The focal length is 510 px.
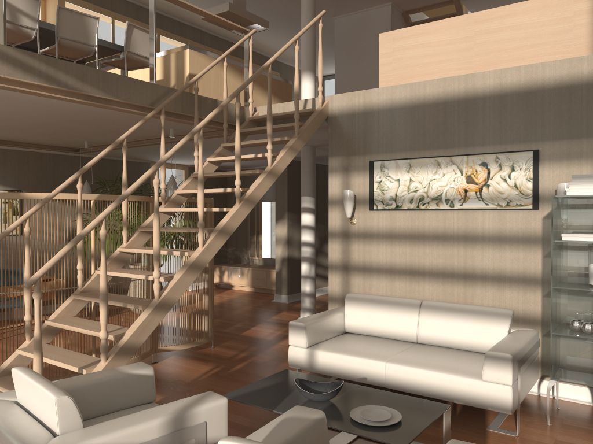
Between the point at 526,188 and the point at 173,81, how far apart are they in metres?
4.55

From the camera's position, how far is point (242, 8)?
7.67 metres

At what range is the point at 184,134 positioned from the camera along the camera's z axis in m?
6.45

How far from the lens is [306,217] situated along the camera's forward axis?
7.05m

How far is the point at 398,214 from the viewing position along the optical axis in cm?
489

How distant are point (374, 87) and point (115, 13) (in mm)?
4516

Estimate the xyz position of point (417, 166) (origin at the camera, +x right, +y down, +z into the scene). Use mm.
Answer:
(1124, -518, 4760)

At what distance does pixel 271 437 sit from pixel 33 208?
2704 mm

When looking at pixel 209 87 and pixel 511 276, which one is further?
pixel 209 87

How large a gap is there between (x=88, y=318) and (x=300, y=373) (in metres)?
4.52

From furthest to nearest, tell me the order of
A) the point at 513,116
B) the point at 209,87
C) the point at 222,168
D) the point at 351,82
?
the point at 222,168, the point at 351,82, the point at 209,87, the point at 513,116

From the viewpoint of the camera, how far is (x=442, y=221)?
183 inches

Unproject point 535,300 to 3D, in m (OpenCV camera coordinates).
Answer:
(1.96, 0.64, 4.21)

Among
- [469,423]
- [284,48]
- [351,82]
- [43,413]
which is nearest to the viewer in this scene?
[43,413]

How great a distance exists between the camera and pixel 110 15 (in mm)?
8354

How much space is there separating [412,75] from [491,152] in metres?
1.17

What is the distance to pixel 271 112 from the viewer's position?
15.0 ft

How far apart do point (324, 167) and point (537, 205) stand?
18.0 feet

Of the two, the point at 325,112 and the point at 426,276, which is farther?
the point at 325,112

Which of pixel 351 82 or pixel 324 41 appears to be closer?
pixel 351 82

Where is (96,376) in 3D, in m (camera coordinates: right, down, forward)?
(-1.09, 0.85, 2.82)

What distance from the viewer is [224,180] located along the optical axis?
1063 centimetres

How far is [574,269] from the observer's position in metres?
3.79
